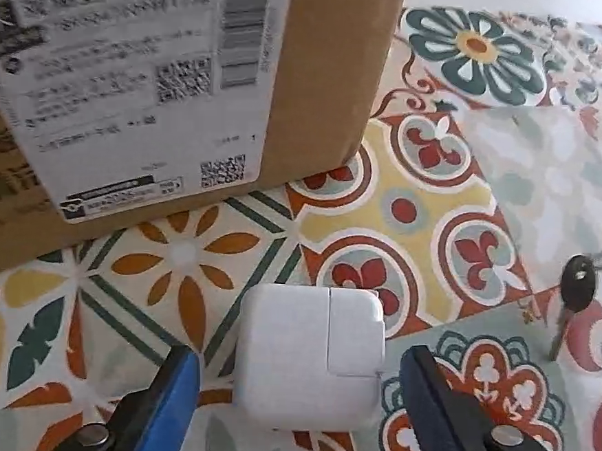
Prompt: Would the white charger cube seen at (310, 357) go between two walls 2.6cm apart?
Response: nope

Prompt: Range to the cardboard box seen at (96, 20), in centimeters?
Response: 7.4cm

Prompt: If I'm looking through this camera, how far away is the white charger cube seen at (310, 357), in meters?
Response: 0.119m

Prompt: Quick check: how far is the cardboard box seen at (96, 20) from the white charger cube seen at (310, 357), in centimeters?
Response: 10.4cm

